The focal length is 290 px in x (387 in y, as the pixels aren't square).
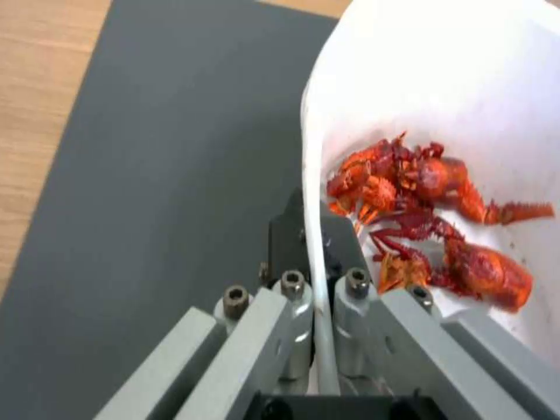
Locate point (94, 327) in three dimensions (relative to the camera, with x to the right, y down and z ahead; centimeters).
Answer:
(-10.9, 5.1, 16.5)

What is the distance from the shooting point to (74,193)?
19.3 cm

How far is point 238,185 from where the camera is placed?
22.0cm

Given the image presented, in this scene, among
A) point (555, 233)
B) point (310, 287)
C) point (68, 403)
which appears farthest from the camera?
point (555, 233)

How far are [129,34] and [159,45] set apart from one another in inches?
1.14

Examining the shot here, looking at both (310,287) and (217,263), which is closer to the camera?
(310,287)

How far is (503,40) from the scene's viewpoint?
6.72 inches

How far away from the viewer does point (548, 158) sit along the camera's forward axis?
180 mm

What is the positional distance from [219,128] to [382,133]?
0.131 m

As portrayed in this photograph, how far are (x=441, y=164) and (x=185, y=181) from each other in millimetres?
186

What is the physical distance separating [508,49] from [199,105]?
0.222m

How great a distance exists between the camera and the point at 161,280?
7.20 inches

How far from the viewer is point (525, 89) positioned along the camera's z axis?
6.99 inches

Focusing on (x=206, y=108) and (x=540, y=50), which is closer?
(x=540, y=50)

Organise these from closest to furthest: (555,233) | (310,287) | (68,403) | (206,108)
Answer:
(310,287), (68,403), (555,233), (206,108)

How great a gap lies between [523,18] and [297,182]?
15.9 cm

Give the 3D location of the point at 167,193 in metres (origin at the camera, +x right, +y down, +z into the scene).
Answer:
(-0.081, -0.010, 0.207)

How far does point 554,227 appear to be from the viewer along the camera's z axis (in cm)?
18.2

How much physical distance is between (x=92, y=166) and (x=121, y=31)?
0.380 feet

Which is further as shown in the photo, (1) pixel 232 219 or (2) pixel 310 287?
(1) pixel 232 219

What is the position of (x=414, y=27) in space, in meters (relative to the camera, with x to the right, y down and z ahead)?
(0.080, -0.082, 0.166)

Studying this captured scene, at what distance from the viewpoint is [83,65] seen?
9.40 inches

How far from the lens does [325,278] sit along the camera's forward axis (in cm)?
10.6
